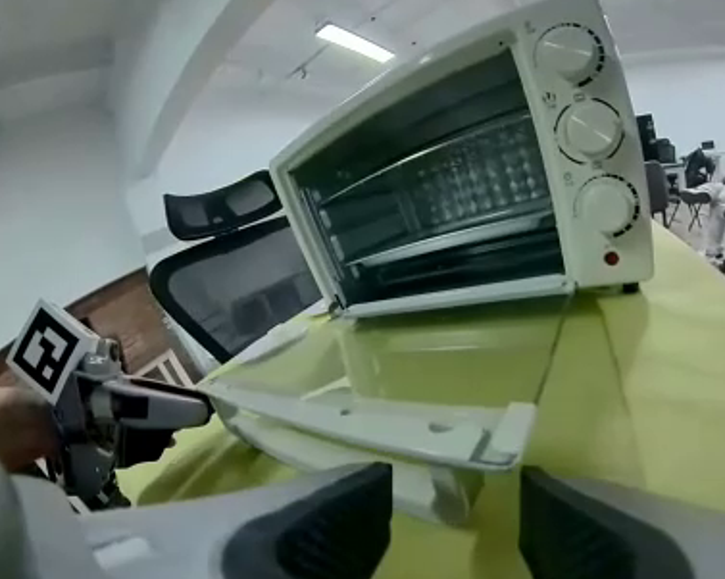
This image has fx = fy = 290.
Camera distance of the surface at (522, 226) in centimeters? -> 27.7 cm.
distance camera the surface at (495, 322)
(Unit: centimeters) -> 27.3 cm.
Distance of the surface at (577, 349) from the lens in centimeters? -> 17.2 cm.
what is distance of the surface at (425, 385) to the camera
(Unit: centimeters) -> 22.6 cm.
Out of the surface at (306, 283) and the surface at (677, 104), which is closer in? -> The surface at (306, 283).
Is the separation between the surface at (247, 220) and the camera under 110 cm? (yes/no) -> Yes.
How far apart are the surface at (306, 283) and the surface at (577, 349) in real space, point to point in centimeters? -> 78.8 cm.
